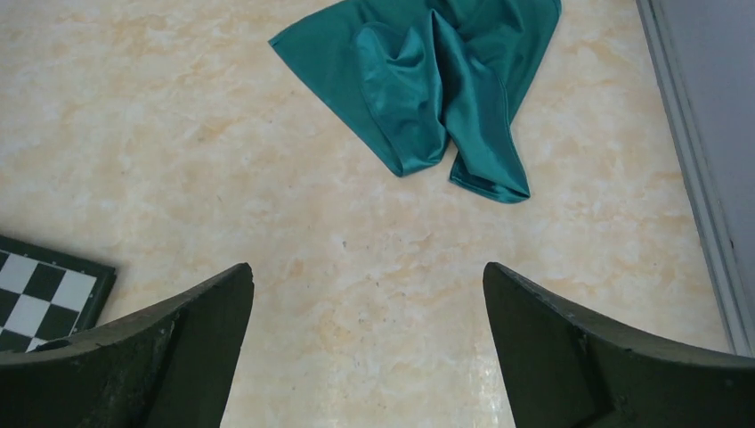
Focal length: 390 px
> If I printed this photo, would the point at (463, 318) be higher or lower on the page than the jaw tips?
Lower
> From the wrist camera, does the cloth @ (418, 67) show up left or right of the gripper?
Right
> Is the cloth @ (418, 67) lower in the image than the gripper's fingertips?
No
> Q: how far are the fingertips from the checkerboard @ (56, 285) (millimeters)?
424 millimeters
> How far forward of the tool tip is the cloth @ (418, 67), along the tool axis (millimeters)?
334 millimeters
